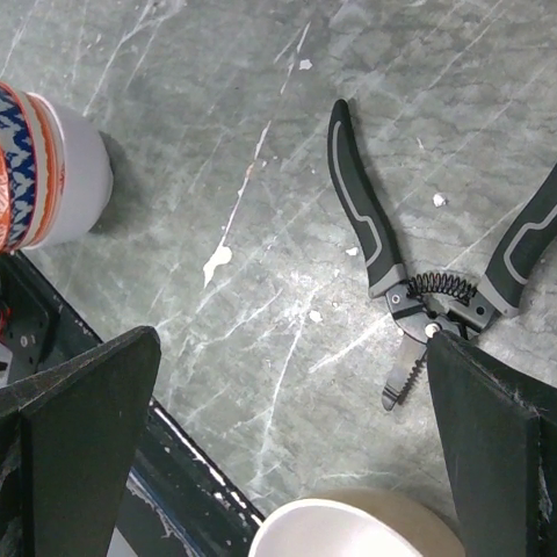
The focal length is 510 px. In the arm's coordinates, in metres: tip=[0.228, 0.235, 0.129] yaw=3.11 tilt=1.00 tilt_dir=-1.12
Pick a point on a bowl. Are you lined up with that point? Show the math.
Bowl: pixel (355, 533)
Going straight down, the gripper lands at: (441, 308)
Gap right in the image ≈ -0.041 m
Gap up in the image ≈ -0.120 m
Image right, in the arm's axes = (cos(yaw), sin(yaw)) = (cos(3.11), sin(3.11)) = (-1.000, 0.032)
Image up, in the arm's axes = (-sin(yaw), cos(yaw)) = (-0.032, -1.000)
Move = gap right × image right + gap up × image up = -0.041 × (-1.000, 0.032) + (-0.120) × (-0.032, -1.000) = (0.045, 0.119) m
Goal = tip + move = (0.228, 0.235) + (0.045, 0.119) = (0.273, 0.354) m
Length of the move = √(0.045² + 0.119²) = 0.127 m
Lined up (within 0.02 m)? 0.127 ≥ 0.02, so no
